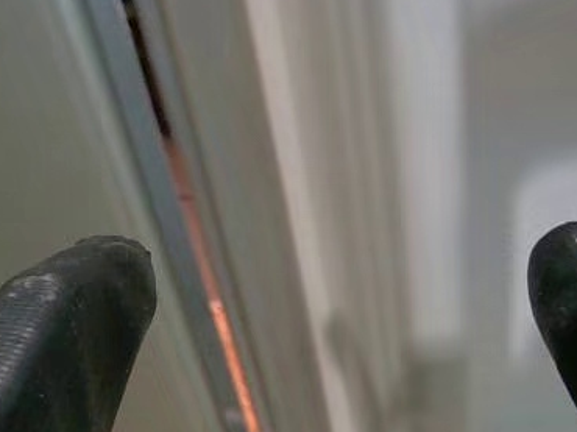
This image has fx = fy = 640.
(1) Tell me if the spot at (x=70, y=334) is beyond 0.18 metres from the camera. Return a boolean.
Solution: false
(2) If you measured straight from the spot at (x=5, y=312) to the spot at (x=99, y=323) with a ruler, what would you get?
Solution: 0.013 metres
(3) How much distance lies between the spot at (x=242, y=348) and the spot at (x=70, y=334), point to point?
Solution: 0.213 metres
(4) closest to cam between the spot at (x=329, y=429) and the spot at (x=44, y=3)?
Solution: the spot at (x=44, y=3)
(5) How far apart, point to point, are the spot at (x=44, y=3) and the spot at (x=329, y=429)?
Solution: 0.218 metres
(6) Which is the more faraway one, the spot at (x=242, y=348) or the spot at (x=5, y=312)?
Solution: the spot at (x=242, y=348)
